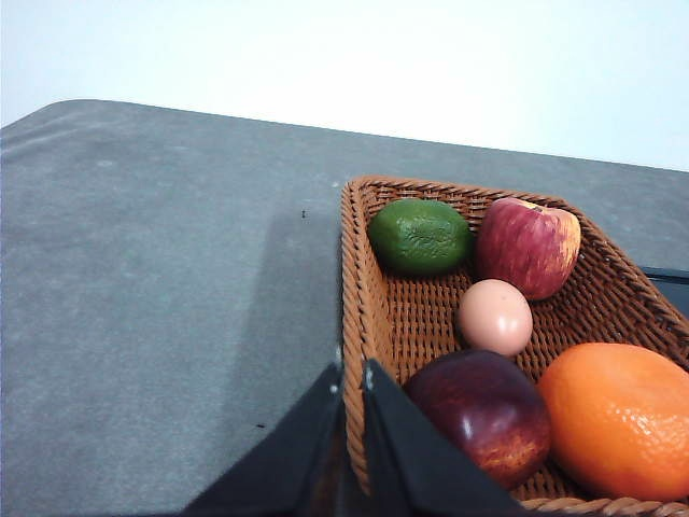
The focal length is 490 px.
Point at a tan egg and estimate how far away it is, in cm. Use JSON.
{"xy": [495, 317], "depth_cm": 28.7}
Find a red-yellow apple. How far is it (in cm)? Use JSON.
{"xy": [528, 246], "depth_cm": 33.4}
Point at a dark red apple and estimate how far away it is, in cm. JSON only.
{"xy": [479, 414], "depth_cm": 19.3}
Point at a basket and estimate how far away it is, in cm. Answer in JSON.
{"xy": [366, 324], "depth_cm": 23.6}
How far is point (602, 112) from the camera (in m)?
0.70
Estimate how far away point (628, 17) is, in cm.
63.2
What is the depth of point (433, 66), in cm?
65.8
